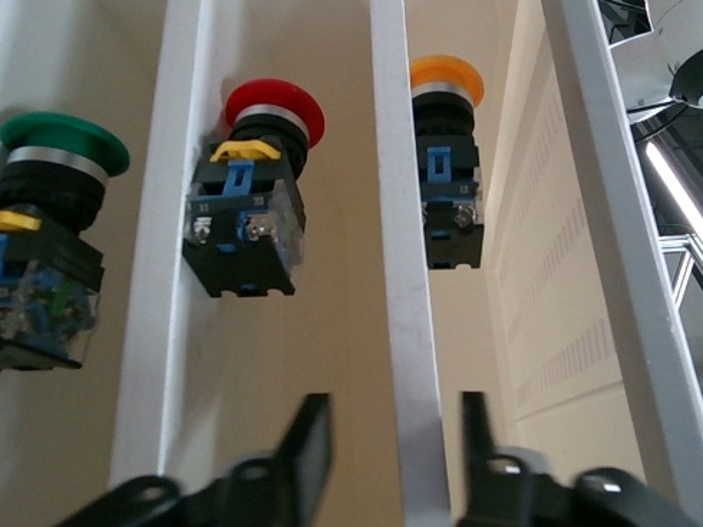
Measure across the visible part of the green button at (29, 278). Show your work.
True size ≈ 8.1 cm
Opposite edges: (12, 369), (62, 115)
Apparent size = √((62 - 12)² + (369 - 115)²) = 259 px
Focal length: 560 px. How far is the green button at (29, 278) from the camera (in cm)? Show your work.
Distance from the camera = focal length · true size / apparent size = 560 · 8.1 / 259 = 17.5 cm
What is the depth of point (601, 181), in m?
0.165
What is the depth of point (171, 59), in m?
0.176
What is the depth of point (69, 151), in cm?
18.4
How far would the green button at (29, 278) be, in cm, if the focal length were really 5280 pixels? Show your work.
Distance from the camera = focal length · true size / apparent size = 5280 · 8.1 / 259 = 165.1 cm
